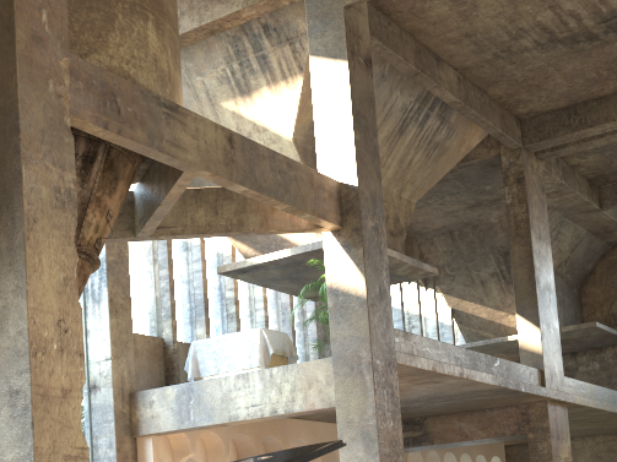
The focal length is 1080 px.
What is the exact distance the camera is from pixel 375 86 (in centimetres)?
1864

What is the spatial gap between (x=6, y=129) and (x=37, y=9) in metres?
1.10

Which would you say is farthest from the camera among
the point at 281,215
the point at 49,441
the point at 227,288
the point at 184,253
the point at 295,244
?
the point at 184,253

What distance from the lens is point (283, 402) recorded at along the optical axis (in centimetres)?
1543

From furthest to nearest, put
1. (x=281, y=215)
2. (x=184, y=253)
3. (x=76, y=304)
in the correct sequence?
1. (x=184, y=253)
2. (x=281, y=215)
3. (x=76, y=304)

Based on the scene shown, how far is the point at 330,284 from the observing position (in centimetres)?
1497

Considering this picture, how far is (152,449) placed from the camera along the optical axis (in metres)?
16.7

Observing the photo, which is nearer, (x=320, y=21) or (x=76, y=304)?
(x=76, y=304)

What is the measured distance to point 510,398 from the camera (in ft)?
65.3

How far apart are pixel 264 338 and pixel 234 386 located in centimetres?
104

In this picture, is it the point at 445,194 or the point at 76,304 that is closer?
the point at 76,304

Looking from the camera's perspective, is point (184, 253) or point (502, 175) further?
point (184, 253)

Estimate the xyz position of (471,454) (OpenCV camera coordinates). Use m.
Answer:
(4.18, 5.66, 27.36)

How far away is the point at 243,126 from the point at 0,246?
9.62 metres

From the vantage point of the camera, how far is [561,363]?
21.6 metres

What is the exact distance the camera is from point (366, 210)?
15119 millimetres

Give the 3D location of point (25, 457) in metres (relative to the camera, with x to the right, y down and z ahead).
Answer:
(-2.18, 1.72, 8.02)

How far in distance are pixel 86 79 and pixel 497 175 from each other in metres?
13.9

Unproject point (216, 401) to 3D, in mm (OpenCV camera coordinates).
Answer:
(-1374, 2541, 16054)

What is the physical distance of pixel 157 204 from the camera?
1352 centimetres

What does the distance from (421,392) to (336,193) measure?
470 centimetres

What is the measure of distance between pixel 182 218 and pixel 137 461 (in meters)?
4.39

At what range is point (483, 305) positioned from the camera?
2819 centimetres
